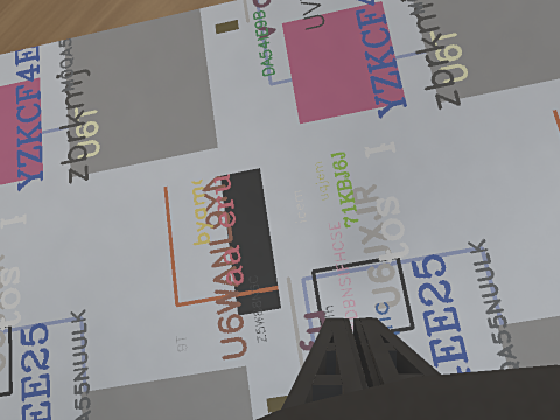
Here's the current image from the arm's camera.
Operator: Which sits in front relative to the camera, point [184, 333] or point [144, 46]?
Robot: point [184, 333]
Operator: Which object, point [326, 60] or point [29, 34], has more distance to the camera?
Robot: point [29, 34]
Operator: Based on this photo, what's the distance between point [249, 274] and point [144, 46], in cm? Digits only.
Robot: 9.0
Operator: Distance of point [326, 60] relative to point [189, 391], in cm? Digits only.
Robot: 11.2
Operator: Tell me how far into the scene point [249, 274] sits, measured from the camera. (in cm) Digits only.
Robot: 13.0
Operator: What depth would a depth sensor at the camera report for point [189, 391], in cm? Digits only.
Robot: 12.6
